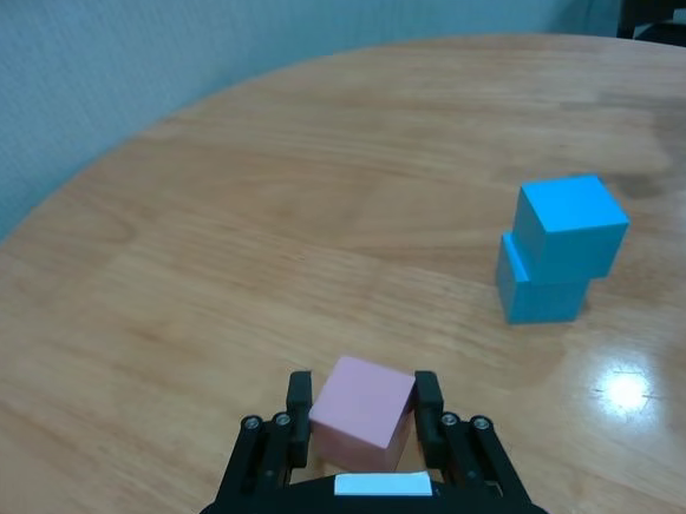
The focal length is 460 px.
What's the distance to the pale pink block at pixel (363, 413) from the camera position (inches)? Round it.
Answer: Looks like 6 in.
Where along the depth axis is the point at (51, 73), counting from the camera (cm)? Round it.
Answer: It's 34 cm away.
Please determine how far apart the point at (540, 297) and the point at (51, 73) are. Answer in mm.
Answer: Around 371 mm.
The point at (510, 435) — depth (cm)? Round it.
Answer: It's 18 cm away.
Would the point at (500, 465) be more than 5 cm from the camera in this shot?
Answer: Yes.
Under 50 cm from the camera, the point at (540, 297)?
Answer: Yes.
